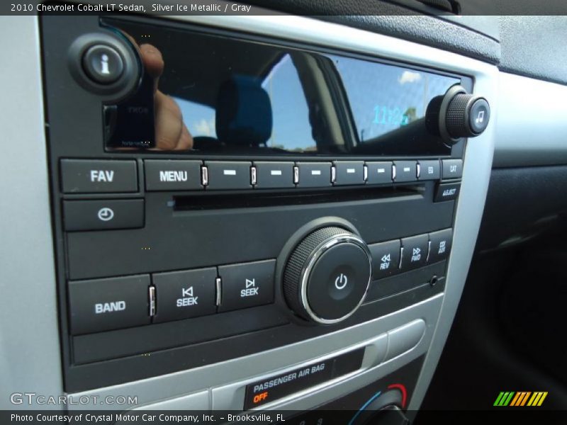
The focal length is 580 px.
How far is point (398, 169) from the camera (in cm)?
30.1
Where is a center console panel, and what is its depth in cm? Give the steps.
Location: (243, 200)
Endpoints: (52, 189), (452, 214)
Size in pixels = √((452 − 52)² + (214 − 189)²) = 401 px
Actual size ≈ 17.8 cm
Depth = focal length × actual size / size in pixels = 580 × 17.8 / 401 = 25.7 cm
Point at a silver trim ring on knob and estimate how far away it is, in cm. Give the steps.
Location: (312, 265)
Endpoints: (312, 319), (349, 234)
Size in pixels = √((349 − 312)² + (319 − 234)²) = 93 px
Actual size ≈ 4.3 cm
Depth = focal length × actual size / size in pixels = 580 × 4.3 / 93 = 26.8 cm
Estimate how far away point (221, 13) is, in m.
0.234
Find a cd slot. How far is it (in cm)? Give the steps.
Location: (286, 198)
Endpoints: (173, 207), (420, 192)
Size in pixels = √((420 − 173)² + (207 − 192)²) = 247 px
Actual size ≈ 11.4 cm
Depth = focal length × actual size / size in pixels = 580 × 11.4 / 247 = 26.8 cm
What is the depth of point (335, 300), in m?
0.277
